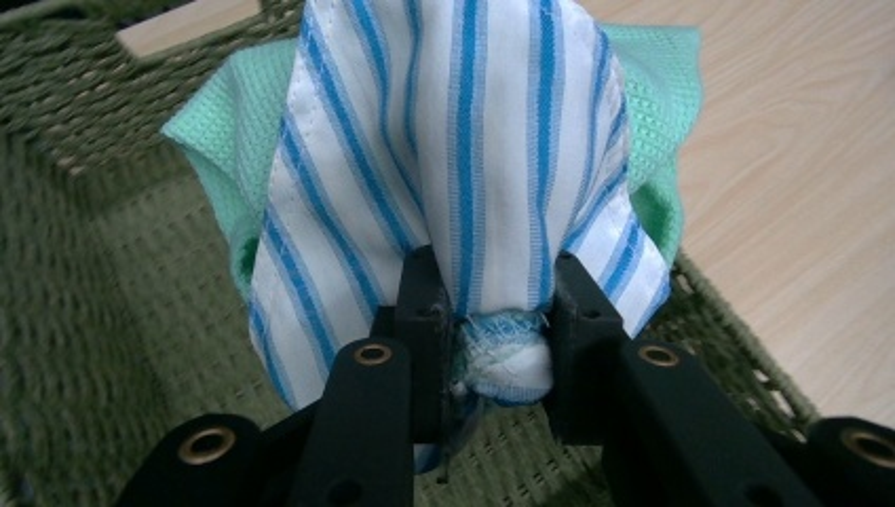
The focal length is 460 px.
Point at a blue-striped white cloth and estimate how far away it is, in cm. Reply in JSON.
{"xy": [452, 148], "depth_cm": 8.2}
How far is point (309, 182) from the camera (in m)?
0.105
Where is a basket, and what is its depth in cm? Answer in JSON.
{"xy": [129, 355], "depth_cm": 26.3}
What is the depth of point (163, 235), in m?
0.306
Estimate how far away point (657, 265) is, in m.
0.111
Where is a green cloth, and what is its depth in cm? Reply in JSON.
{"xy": [224, 125], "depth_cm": 13.0}
